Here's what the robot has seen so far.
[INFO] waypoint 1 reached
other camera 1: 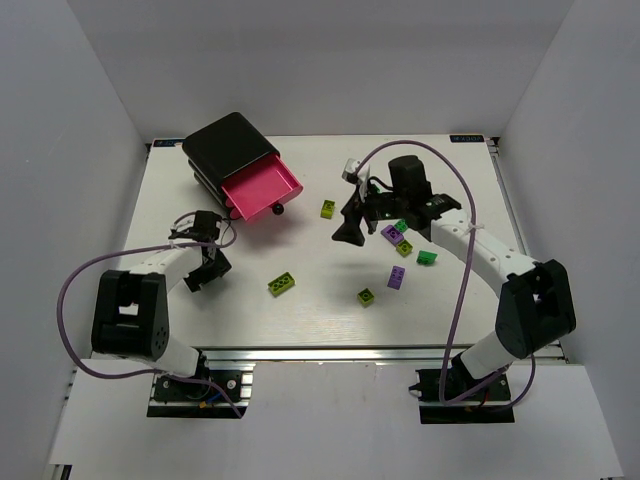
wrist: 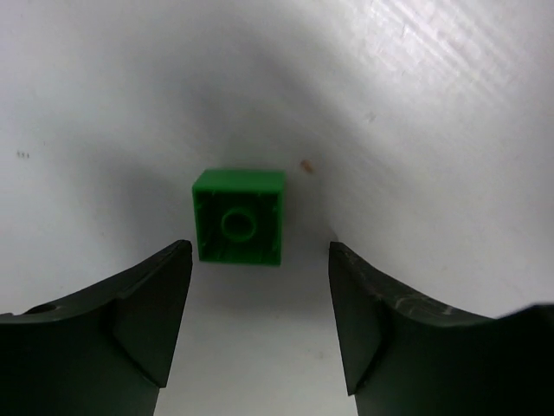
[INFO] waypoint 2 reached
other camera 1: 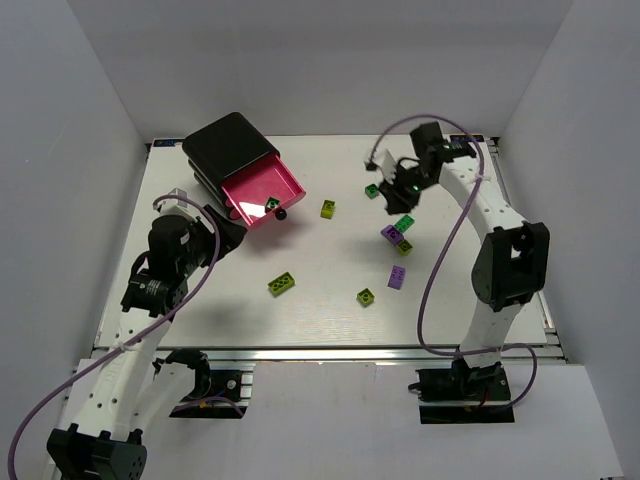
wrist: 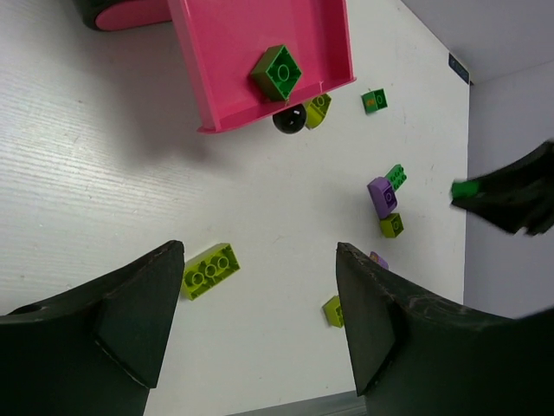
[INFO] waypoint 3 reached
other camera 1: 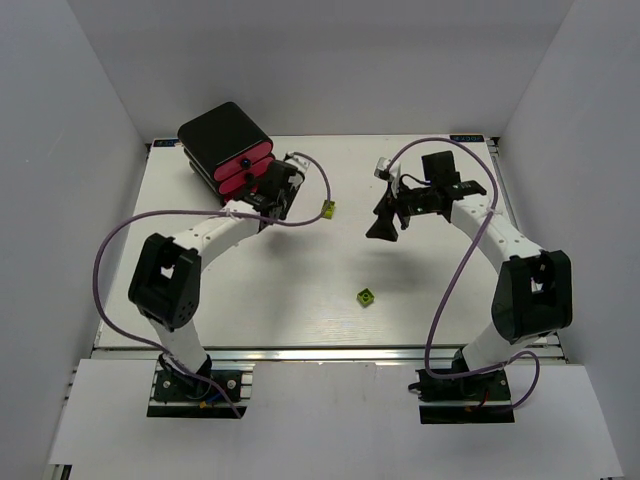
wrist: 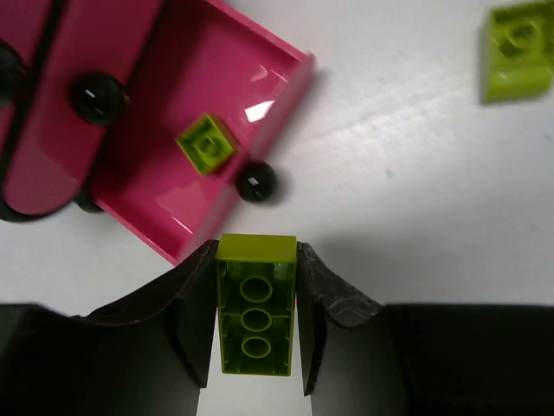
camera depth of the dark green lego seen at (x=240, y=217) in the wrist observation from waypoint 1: 13.2cm.
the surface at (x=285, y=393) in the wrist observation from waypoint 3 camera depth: 27.2cm.
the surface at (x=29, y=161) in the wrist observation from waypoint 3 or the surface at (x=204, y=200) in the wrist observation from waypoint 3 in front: The surface at (x=29, y=161) in the wrist observation from waypoint 3.
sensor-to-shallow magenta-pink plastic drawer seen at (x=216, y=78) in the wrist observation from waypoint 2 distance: 26.4cm.
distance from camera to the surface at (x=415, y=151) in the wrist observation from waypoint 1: 12.9cm.
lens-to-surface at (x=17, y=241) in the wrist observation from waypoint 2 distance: 26.9cm.
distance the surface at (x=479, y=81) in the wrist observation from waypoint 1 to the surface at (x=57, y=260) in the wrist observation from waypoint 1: 19.9cm.
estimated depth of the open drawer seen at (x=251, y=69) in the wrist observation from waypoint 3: 24.8cm.
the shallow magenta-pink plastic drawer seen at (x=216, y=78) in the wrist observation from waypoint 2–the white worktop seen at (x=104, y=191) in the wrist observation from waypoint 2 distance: 14.7cm.
